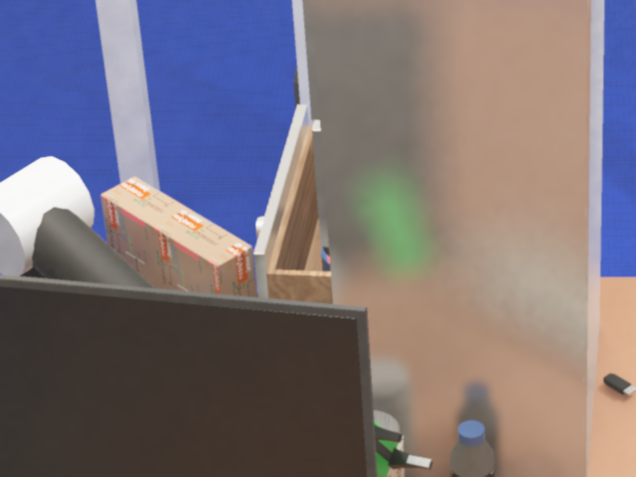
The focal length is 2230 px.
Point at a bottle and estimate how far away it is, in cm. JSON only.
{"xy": [472, 452], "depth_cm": 252.1}
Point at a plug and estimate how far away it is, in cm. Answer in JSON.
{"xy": [619, 384], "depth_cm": 275.8}
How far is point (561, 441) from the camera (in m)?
2.558
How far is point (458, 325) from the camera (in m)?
2.482
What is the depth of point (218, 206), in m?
4.733
